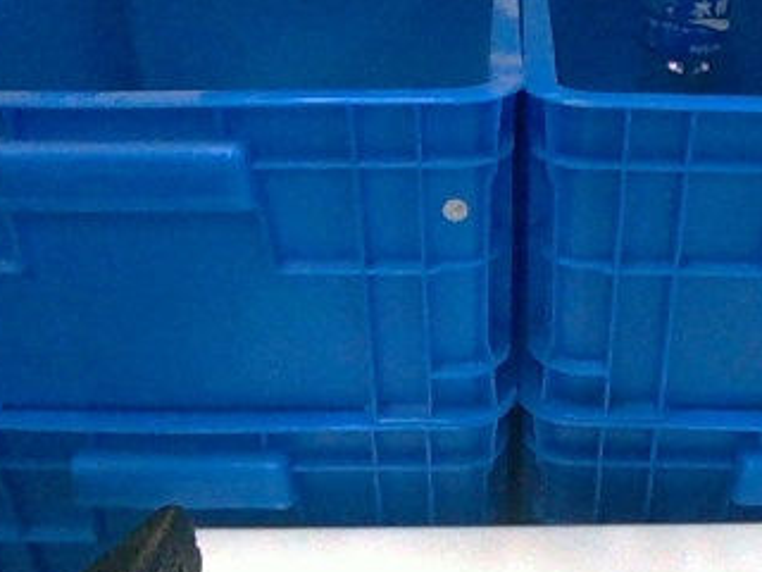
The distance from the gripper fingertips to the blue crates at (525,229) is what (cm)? 35.1 cm
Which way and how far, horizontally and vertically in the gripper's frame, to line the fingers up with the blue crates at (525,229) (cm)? 0.4 cm to the left / 11.8 cm down
